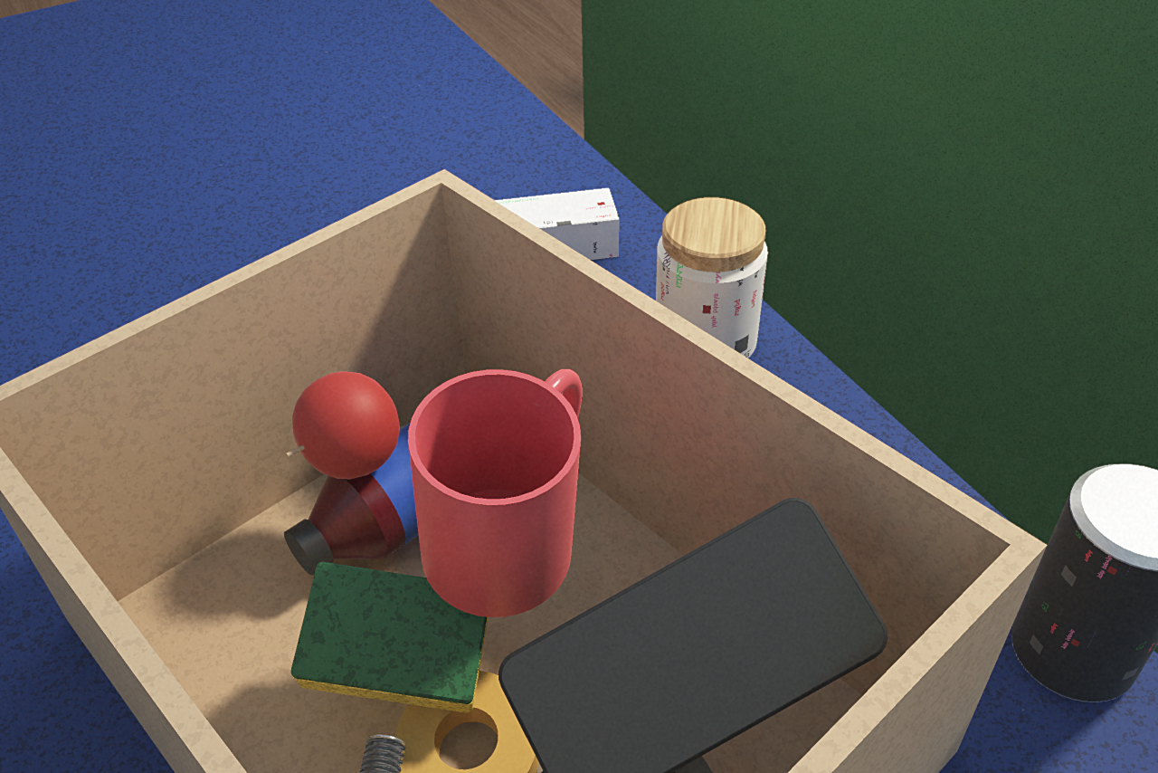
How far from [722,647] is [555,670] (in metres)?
0.073

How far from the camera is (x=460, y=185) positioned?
2.130ft

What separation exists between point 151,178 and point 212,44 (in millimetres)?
261

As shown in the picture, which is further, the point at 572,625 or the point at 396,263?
the point at 396,263

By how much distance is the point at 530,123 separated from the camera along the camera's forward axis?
1032 mm

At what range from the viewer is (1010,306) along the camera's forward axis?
1060mm

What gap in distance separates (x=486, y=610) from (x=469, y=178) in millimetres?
525

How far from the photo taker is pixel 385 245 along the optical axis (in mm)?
646

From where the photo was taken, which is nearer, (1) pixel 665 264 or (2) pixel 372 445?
(2) pixel 372 445

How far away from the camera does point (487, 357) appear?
721 millimetres

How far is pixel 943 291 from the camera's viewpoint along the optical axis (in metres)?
1.139

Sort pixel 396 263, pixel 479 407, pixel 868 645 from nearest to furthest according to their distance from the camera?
pixel 868 645, pixel 479 407, pixel 396 263

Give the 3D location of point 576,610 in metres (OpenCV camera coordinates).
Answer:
(-0.001, 0.129, 0.627)

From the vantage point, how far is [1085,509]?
521 mm

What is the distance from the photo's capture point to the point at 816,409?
1.659 ft

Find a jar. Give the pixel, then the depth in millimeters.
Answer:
(714,269), 710 millimeters

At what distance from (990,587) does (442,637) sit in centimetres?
25.6

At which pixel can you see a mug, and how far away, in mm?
(497, 459), 561 mm

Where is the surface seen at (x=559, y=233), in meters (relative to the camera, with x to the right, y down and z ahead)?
(-0.015, -0.119, 0.851)
